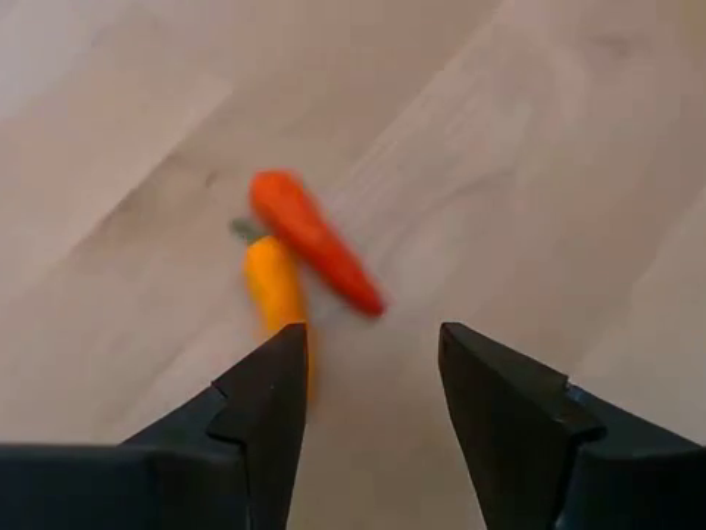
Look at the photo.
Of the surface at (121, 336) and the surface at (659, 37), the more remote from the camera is the surface at (659, 37).
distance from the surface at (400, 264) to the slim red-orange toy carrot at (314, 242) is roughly 0.029 meters
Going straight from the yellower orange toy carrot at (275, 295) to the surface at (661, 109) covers 0.146 meters.
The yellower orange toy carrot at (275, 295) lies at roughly 0.132 meters from the camera.
